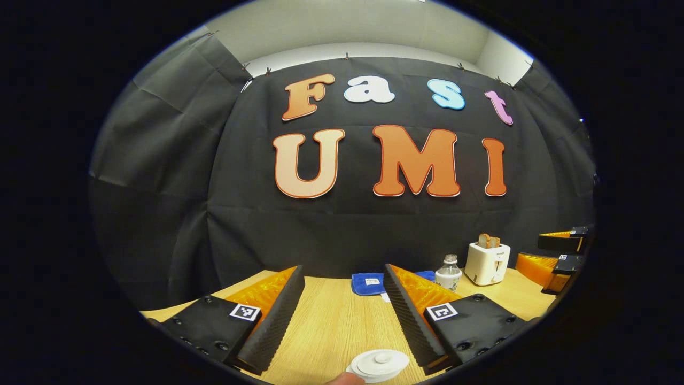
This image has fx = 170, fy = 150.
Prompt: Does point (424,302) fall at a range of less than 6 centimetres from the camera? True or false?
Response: False.

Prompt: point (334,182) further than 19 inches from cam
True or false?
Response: True.

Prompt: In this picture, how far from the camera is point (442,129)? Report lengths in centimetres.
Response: 60.6 centimetres.

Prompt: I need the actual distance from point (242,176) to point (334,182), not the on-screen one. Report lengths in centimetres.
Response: 43.0 centimetres.

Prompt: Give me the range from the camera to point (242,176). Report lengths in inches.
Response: 27.0 inches.

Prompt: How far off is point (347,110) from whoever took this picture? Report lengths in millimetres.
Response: 684 millimetres.

